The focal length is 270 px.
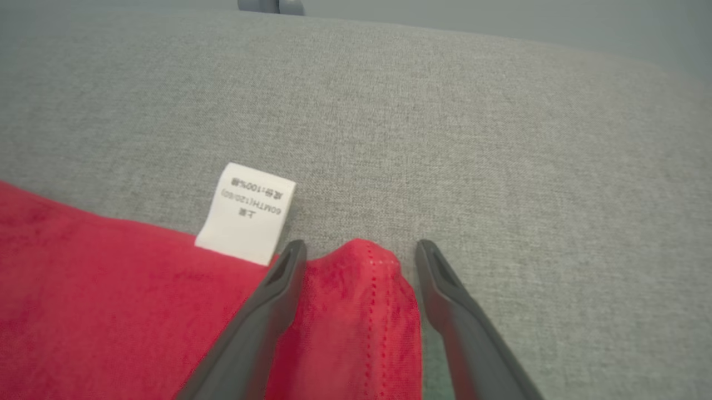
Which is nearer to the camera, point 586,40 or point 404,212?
point 404,212

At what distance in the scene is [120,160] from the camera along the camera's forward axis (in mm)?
111

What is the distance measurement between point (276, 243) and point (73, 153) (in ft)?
0.324

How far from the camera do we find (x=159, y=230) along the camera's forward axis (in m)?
0.097

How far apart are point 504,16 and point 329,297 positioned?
0.542 metres

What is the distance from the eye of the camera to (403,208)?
0.357ft

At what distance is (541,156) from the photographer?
0.128 meters

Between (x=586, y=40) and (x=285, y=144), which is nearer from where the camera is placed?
(x=285, y=144)

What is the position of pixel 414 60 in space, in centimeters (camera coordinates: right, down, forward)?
(3.7, -9.6, 16.1)

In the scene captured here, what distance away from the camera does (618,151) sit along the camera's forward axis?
134 millimetres

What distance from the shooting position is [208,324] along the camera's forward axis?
8.3cm

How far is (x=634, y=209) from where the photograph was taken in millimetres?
117

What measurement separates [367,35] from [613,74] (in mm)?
165

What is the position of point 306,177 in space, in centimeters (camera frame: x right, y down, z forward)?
(-1.9, -1.8, 11.3)

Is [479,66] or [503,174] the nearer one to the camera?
[503,174]

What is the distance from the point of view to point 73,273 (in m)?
0.087

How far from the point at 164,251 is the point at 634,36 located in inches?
26.82

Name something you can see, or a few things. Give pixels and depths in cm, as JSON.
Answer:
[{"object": "grey bench", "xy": [500, 139], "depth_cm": 13.2}, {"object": "white label", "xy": [247, 214], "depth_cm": 9.1}]
